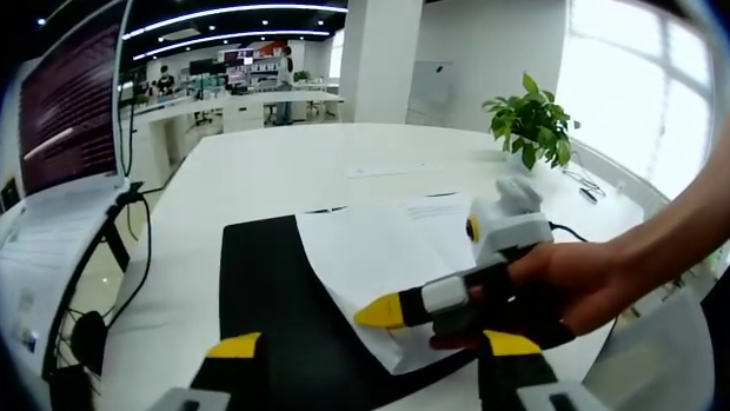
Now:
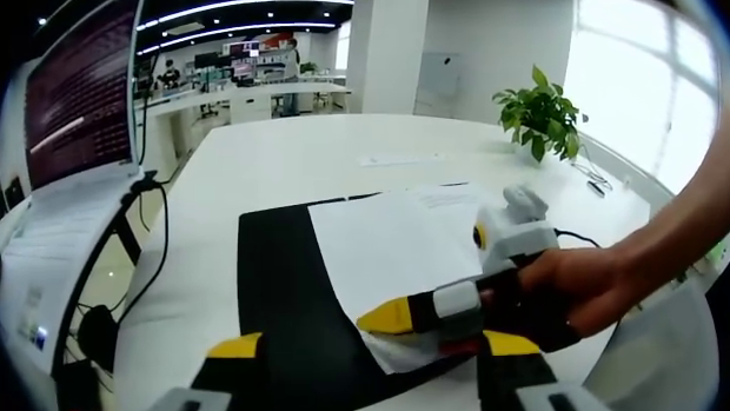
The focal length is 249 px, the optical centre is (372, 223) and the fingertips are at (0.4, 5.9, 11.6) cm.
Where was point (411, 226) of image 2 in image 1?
[397, 237]
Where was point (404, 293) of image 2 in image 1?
[395, 290]
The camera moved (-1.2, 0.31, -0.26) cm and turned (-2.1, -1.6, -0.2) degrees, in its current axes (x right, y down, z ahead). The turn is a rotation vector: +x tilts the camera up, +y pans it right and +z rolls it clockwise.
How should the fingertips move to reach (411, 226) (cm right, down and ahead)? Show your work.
Same point in image 1: (397, 237)
Lens distortion: small
Corrected for the turn = (397, 237) rotated by (2.1, 1.6, 0.2) degrees = (404, 228)
Disparity in x = 404 - 411 = -7 px, too small to triangulate
Depth ~ 37.4 cm
Right of the camera = (x - centre x) * depth / focal length = (411 - 372) * 37.4 / 249 = 5.9 cm
Down from the camera = (y - centre y) * depth / focal length = (226 - 223) * 37.4 / 249 = 0.5 cm
From the fingertips = (right, down, depth) - fingertips = (5.9, 0.5, 37.4) - (0.4, 5.9, 11.6) = (5.5, -5.4, 25.8) cm
Is that point where the fingertips would close? no
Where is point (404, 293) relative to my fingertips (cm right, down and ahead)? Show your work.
Same point in image 1: (395, 290)
Lens distortion: too large to triangulate
Depth ~ 27.0 cm
Right of the camera ~ 3.6 cm
Down from the camera ~ 7.9 cm
From the fingertips = (right, down, depth) - fingertips = (3.6, 7.9, 27.0) - (0.4, 5.9, 11.6) = (3.2, 2.0, 15.4) cm
Is that point where the fingertips would close? no
